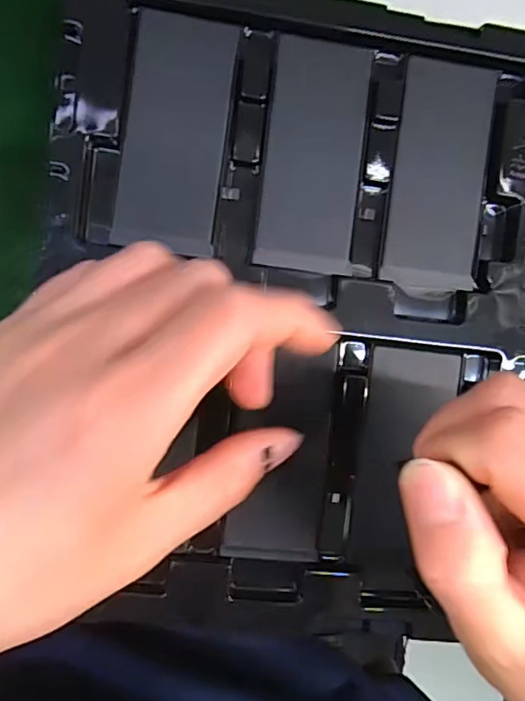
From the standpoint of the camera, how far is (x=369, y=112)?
24.5 centimetres

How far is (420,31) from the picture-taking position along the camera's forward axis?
245mm

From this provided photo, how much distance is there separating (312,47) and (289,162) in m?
0.051

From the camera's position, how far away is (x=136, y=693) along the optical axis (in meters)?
0.257

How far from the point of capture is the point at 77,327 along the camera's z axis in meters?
0.145

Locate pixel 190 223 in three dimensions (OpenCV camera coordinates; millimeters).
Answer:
(-31, -55, 239)

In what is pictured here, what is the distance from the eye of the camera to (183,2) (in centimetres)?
23.3

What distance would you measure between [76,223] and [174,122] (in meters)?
0.060

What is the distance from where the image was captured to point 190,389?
0.137 metres

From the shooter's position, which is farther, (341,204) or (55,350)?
(341,204)

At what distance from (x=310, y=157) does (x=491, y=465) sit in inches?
6.33

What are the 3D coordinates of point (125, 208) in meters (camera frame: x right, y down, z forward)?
(-0.058, -0.060, 0.234)

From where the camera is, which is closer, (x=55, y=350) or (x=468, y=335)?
(x=55, y=350)

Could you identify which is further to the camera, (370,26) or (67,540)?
(370,26)

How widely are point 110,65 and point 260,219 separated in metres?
0.088

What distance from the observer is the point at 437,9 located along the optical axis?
244 mm

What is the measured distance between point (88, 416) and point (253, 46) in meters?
0.185

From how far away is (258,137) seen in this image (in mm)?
242

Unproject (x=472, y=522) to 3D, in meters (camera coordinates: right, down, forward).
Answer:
(0.052, 0.042, 0.136)

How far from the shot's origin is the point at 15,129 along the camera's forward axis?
0.917ft

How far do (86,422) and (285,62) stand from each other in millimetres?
187
